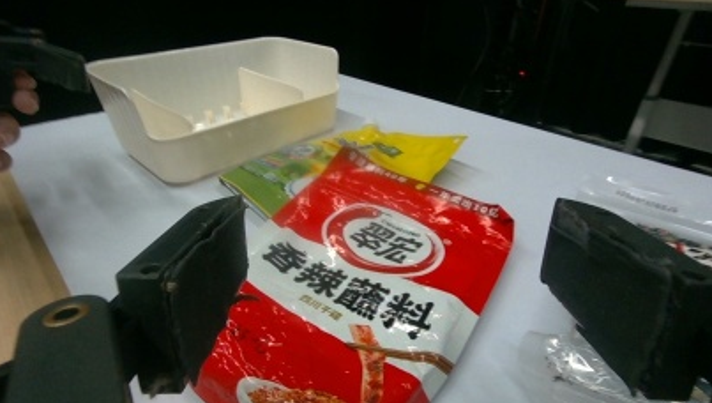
What is the true 3D distance from the tray at pixel column 221, row 103 to the red packet at pixel column 371, row 281 in cm?
About 35.4 cm apart.
Quick one: depth of point column 166, row 117 in cm?
The camera is 36.6 cm from point column 166, row 117.
Could you tell me how far apart point column 294, row 315 and point column 168, row 387 really are in cm?
It comes to 14.1 cm.
Compare the depth of the red packet at pixel column 371, row 281 and the tray at pixel column 221, row 103. Which is farther?
I think the tray.
